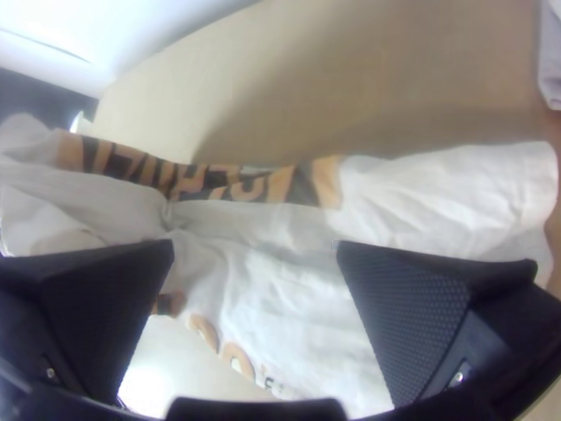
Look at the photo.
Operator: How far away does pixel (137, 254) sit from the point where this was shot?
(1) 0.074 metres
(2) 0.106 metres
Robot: (1) 0.074 metres
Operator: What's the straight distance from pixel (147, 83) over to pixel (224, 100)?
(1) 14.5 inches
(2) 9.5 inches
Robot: (2) 9.5 inches
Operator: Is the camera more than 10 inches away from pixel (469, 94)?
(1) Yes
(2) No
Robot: (2) No
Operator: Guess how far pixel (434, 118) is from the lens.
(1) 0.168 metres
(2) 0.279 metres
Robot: (1) 0.168 metres
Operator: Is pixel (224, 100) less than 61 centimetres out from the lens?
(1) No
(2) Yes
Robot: (2) Yes
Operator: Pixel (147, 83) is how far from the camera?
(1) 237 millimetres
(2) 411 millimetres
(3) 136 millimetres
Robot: (2) 411 millimetres
